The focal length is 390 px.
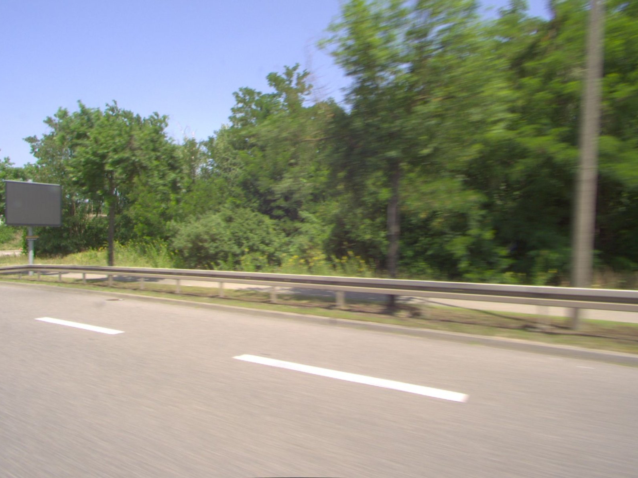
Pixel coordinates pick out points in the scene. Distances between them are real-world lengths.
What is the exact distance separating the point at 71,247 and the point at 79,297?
98.6ft

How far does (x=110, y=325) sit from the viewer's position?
304 inches

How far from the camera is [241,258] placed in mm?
19096

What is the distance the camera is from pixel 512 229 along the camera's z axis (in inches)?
508

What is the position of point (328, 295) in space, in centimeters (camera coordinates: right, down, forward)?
(27, 159, 1146)

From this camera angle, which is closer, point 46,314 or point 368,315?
point 368,315

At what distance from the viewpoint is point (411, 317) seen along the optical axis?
26.1ft

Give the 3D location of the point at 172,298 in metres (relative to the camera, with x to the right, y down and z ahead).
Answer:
(-4.31, 1.67, 11.20)

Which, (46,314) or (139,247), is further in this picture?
(139,247)

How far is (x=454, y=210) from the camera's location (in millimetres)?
13250

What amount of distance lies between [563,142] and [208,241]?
46.7 feet

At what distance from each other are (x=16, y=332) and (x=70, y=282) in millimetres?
10259

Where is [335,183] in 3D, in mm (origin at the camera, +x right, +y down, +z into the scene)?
(404, -1326, 9802)

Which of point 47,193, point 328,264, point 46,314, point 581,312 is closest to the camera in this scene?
point 581,312

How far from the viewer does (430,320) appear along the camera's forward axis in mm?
7757

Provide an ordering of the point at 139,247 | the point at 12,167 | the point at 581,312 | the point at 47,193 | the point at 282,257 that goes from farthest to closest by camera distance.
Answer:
the point at 139,247, the point at 12,167, the point at 47,193, the point at 282,257, the point at 581,312

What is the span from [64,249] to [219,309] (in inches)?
1428

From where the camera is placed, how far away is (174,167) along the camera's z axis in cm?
1690

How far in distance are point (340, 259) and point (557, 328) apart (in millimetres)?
10540

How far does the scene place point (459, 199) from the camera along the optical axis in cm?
1237

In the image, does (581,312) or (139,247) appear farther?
(139,247)

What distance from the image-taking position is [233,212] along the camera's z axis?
67.9 feet

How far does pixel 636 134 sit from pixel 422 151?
641 cm
